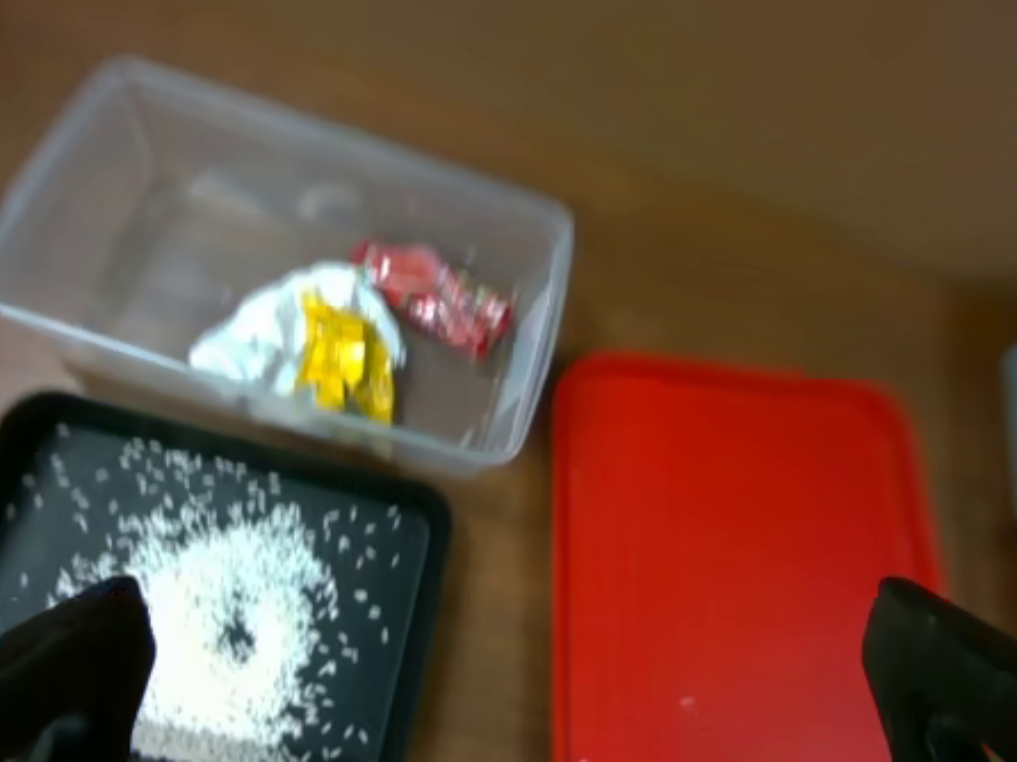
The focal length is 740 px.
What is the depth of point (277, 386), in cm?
48.7
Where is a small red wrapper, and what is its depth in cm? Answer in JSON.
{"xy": [454, 306], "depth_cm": 52.5}
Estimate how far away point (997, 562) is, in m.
0.577
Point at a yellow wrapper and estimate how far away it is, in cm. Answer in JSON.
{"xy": [347, 361], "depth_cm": 47.2}
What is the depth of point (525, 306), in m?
0.548
